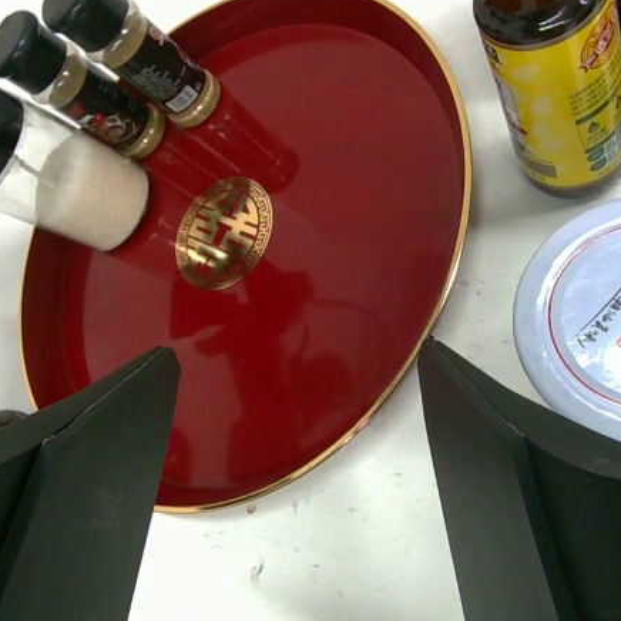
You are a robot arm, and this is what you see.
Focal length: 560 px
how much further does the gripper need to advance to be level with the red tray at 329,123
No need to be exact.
19 cm from the fingertips.
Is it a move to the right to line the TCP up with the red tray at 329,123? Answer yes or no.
Yes.
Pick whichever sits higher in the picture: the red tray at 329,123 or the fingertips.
In the picture, the red tray at 329,123 appears higher than the fingertips.
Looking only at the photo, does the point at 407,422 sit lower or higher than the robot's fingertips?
The point at 407,422 is lower in the photo.
